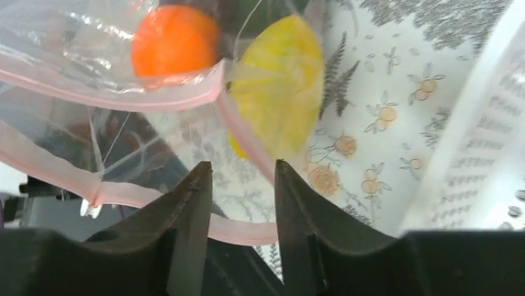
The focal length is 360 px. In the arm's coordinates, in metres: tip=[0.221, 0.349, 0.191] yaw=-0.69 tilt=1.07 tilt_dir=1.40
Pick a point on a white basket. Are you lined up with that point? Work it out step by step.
White basket: pixel (481, 178)
Going straight down, the gripper lands at: (396, 147)
Offset right in the image: about 0.060 m
Offset up in the image: about -0.016 m
Image right, in the arm's axes = (cos(yaw), sin(yaw)) = (cos(-0.69), sin(-0.69)) = (0.771, -0.637)
Image up, in the arm's axes = (-sin(yaw), cos(yaw)) = (0.637, 0.771)
Move = offset right * image right + offset up * image up = 0.060 * (0.771, -0.637) + (-0.016) * (0.637, 0.771) = (0.036, -0.051) m
New position = tip + move = (0.221, 0.349) + (0.036, -0.051) = (0.257, 0.298) m
Length of the move = sqrt(0.036^2 + (-0.051)^2) = 0.062 m
Lined up (within 0.02 m)? 0.062 >= 0.02, so no
